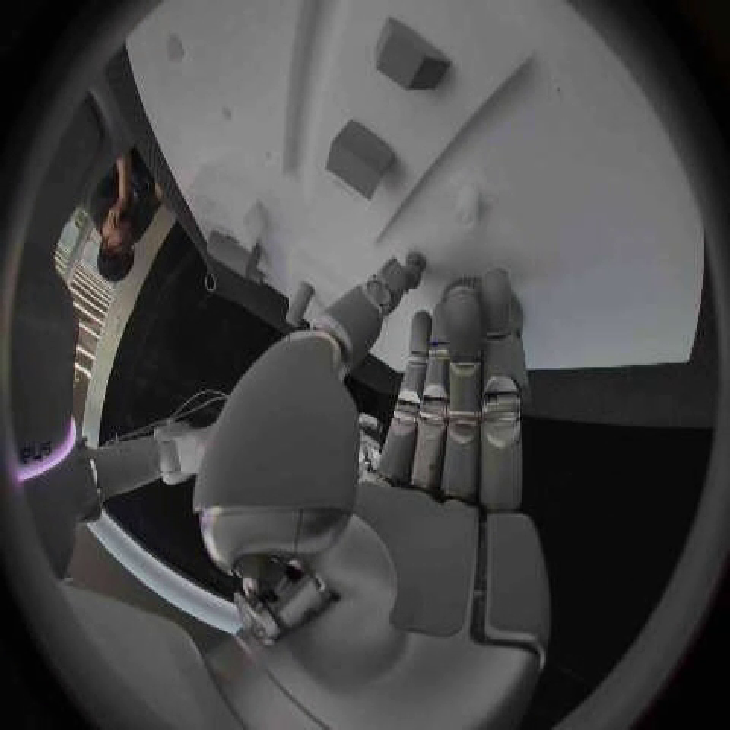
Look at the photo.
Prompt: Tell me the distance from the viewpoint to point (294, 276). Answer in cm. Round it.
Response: 19 centimetres

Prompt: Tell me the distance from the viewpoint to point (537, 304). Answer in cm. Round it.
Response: 10 centimetres

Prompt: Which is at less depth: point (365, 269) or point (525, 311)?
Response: point (525, 311)

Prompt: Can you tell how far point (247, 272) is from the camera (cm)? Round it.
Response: 19 centimetres

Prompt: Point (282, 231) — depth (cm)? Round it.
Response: 16 centimetres

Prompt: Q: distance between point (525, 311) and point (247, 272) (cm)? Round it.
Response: 25 centimetres

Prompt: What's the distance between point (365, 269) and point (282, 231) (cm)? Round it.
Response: 8 centimetres

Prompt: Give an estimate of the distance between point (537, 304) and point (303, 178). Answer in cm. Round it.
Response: 15 centimetres

